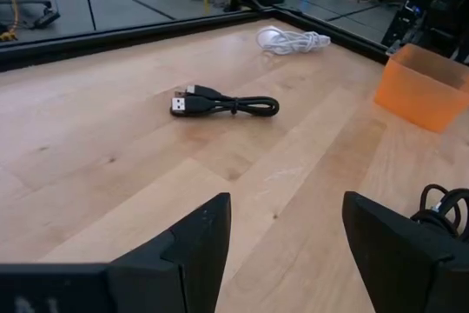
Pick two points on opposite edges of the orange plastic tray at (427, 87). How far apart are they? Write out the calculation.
Physical size ≈ 11.8 cm
Edge pixels: (384, 72), (468, 106)
Size in the image = √((468 − 384)² + (106 − 72)²) = 91 px
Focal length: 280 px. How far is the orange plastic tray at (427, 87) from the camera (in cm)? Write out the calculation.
Distance from the camera = focal length × physical size / size in the image = 280 × 11.8 / 91 = 36.3 cm
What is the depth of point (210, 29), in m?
0.520
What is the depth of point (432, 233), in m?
0.071
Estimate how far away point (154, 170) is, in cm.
23.0
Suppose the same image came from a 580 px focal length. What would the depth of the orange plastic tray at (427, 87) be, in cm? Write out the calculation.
Distance from the camera = focal length × physical size / size in the image = 580 × 11.8 / 91 = 75.2 cm
